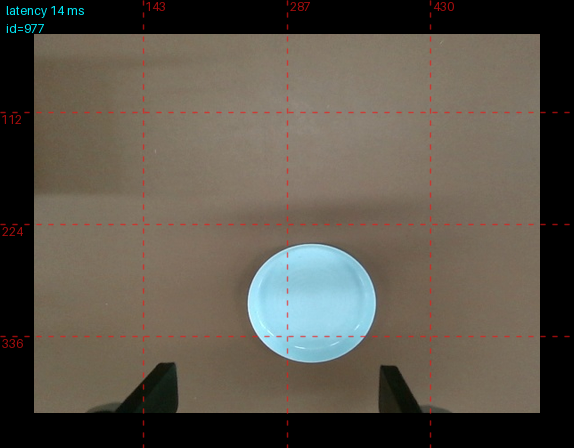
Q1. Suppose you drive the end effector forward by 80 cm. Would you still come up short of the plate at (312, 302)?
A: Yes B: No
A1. B

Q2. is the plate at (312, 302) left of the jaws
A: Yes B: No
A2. B

